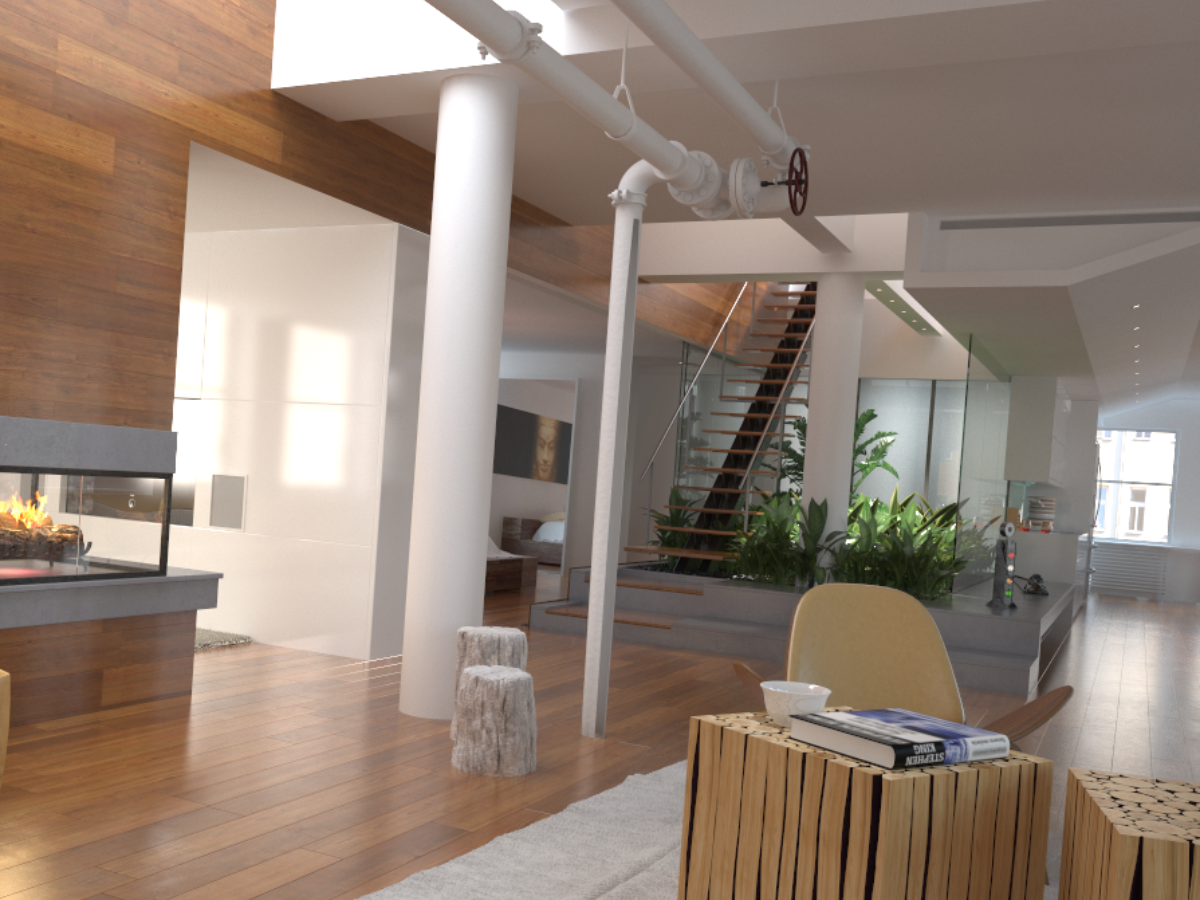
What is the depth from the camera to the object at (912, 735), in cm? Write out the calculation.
Opposite edges: (792, 737), (1008, 737)
True size across the line of sight ≈ 43.7 cm
Apparent size = 1008 − 792 = 216 px
Focal length ≈ 1190 px
Distance = focal length × true size ÷ apparent size = 1190 × 43.7 ÷ 216 = 240.8 cm
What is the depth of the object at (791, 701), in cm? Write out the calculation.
Opposite edges: (761, 688), (831, 692)
True size across the line of sight ≈ 15.3 cm
Apparent size = √((831 − 761)² + (692 − 688)²) = 70 px
Distance = focal length × true size ÷ apparent size = 1190 × 15.3 ÷ 70 = 260.1 cm
